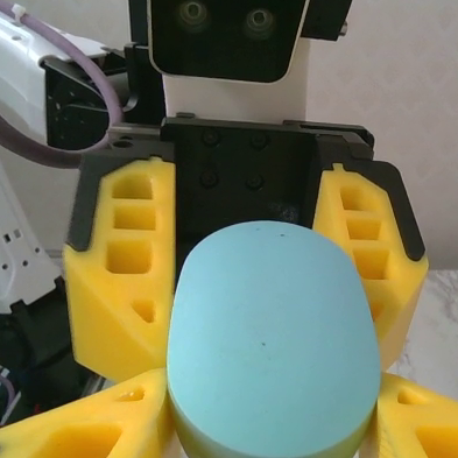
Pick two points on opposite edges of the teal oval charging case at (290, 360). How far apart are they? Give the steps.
Physical span ~ 3.9 cm
Opposite edges: (167, 360), (379, 360)
Span in pixels = 379 - 167 = 212 px
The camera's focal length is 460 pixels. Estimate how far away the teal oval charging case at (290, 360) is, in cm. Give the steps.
Distance = focal length * physical span / span in pixels = 460 * 3.9 / 212 = 8.5 cm
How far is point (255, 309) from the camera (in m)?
0.087
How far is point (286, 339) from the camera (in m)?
0.084
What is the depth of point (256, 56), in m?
0.132
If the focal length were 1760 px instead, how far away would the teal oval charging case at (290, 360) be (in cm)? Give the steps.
Distance = focal length * physical span / span in pixels = 1760 * 3.9 / 212 = 32.4 cm
